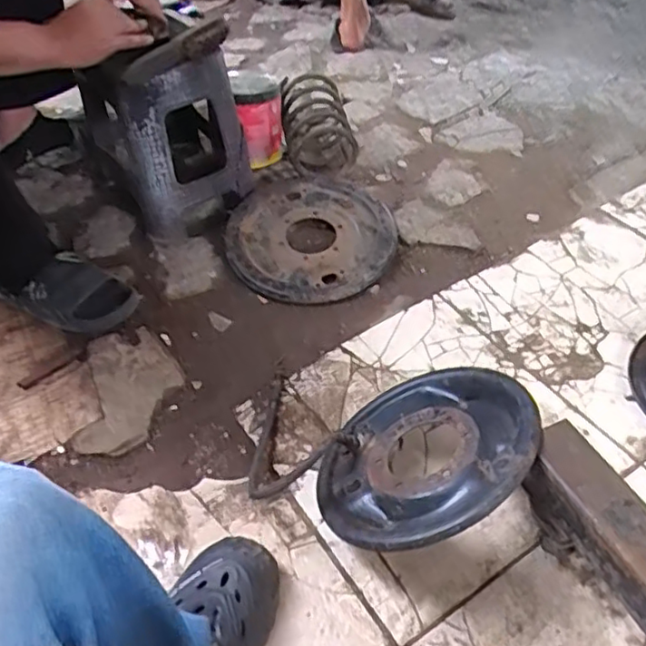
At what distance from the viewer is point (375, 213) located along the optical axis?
1151 millimetres

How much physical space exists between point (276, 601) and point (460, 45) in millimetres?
1462

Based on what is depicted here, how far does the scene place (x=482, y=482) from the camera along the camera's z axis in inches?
26.08

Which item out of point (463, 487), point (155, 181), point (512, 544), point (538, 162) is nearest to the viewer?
point (463, 487)

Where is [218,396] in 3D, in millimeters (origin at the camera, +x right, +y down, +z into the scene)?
(-155, 108, 923)

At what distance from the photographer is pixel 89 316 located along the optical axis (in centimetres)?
98.0

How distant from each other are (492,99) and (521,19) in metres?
0.489

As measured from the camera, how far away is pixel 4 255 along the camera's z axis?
3.243ft

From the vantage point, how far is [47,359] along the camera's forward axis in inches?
37.33

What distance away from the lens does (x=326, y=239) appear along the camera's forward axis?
117.4 cm

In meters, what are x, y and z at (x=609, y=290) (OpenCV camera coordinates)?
(0.472, -0.053, 1.031)

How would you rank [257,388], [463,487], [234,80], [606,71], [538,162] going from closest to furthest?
[463,487] < [257,388] < [234,80] < [538,162] < [606,71]

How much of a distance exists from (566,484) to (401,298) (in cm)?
47.3

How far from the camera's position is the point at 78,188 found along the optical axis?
49.03 inches

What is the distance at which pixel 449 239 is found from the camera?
1.114 metres

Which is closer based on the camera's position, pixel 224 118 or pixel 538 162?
pixel 224 118

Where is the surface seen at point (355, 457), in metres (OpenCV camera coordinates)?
(0.041, 0.169, 0.786)

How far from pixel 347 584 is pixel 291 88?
95.3cm

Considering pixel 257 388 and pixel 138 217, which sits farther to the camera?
pixel 138 217

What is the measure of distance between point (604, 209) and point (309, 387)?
67.3cm

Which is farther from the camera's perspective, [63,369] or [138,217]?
[138,217]

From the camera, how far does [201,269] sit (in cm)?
110.5

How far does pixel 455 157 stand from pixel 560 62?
0.469 m
